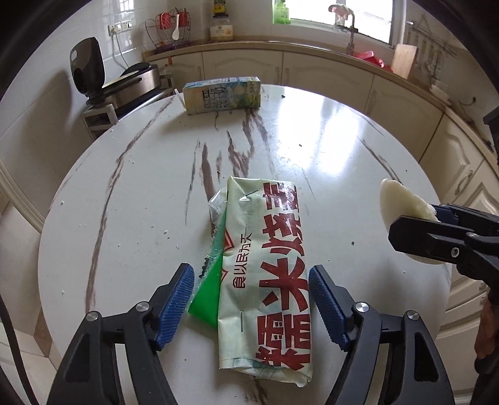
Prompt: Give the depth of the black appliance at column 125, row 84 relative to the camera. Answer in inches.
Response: 23.1 inches

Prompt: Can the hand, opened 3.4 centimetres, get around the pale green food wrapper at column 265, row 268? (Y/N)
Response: N

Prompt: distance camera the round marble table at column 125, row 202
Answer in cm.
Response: 19.2 centimetres

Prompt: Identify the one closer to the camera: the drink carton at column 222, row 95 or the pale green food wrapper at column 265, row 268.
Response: The pale green food wrapper

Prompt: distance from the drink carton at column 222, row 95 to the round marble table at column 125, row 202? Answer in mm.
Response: 227 millimetres

